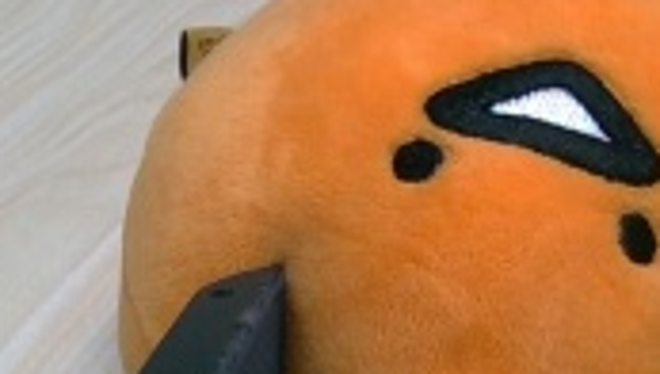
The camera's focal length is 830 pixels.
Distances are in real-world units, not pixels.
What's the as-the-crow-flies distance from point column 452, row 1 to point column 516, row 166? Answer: About 23 mm.
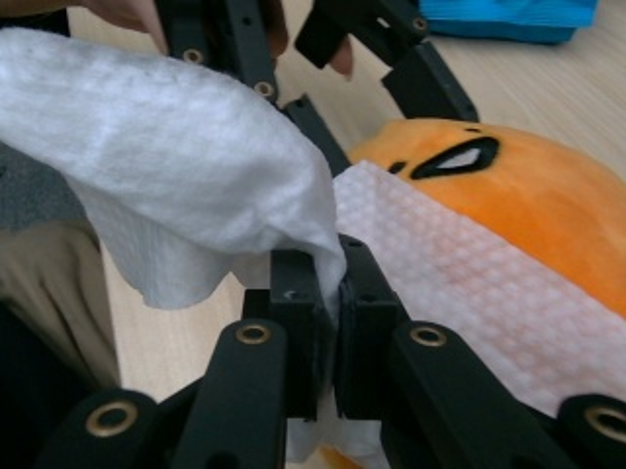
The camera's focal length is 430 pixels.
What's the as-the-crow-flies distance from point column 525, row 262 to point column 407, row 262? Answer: About 26 mm.
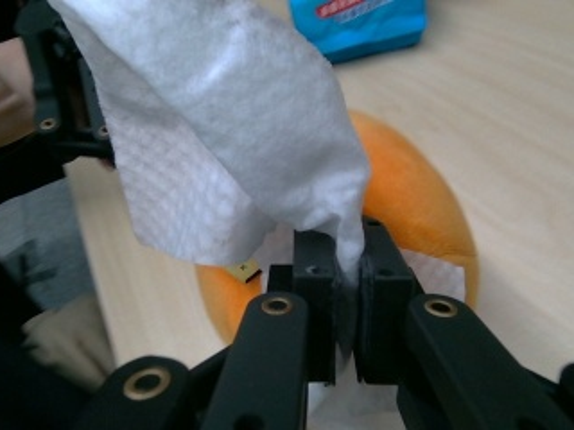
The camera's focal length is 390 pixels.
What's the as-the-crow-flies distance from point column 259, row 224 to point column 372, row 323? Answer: About 39 mm.
